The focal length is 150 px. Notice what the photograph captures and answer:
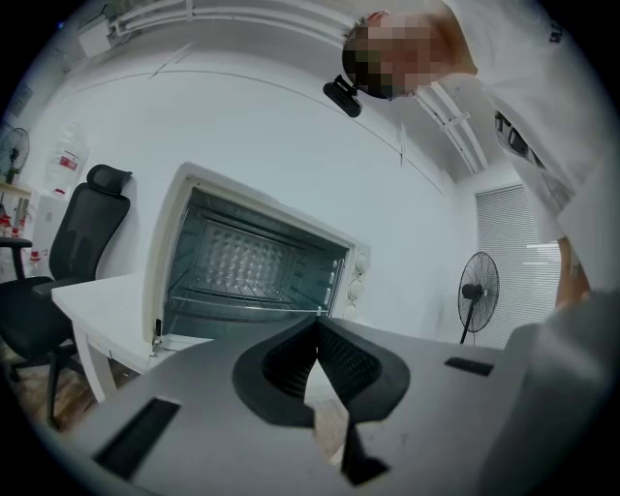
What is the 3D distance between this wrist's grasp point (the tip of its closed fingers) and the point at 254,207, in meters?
0.170

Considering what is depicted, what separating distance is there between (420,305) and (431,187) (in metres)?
1.252

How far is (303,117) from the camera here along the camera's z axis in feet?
2.618

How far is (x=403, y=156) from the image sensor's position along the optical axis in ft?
3.642

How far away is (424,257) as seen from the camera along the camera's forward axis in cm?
117.4

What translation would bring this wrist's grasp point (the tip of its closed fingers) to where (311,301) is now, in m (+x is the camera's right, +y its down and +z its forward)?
(-0.009, 0.098, 0.278)

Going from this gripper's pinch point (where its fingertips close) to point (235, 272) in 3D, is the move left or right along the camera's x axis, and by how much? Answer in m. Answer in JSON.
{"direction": "left", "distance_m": 0.242}

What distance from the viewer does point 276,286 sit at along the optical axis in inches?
19.33

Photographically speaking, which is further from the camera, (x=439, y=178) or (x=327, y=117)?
(x=439, y=178)

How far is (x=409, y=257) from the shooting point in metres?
1.088

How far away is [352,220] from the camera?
35.39 inches

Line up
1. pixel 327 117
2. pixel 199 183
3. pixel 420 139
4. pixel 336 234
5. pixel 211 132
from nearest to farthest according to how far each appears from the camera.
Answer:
pixel 199 183
pixel 336 234
pixel 211 132
pixel 327 117
pixel 420 139

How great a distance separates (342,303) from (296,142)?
91.6 cm

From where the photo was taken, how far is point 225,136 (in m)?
0.646

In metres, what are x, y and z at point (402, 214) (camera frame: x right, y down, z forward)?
(0.738, -0.264, 1.067)

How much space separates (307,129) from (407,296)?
1.494 meters

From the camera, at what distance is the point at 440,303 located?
1310 millimetres

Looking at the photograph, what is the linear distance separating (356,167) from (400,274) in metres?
0.882

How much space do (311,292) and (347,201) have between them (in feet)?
2.227

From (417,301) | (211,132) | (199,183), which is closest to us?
(199,183)

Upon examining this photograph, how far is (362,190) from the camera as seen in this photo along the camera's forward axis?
93.3 centimetres

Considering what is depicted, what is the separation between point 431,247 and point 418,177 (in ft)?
2.331

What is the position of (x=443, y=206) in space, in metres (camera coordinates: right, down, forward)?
(1.551, -0.475, 1.352)

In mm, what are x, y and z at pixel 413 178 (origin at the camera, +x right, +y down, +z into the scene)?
(957, -646, 1147)

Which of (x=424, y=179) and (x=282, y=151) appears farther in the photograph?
(x=424, y=179)

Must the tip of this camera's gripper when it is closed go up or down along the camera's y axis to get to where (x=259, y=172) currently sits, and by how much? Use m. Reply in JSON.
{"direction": "up", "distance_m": 0.456}

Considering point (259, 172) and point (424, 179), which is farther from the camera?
point (424, 179)
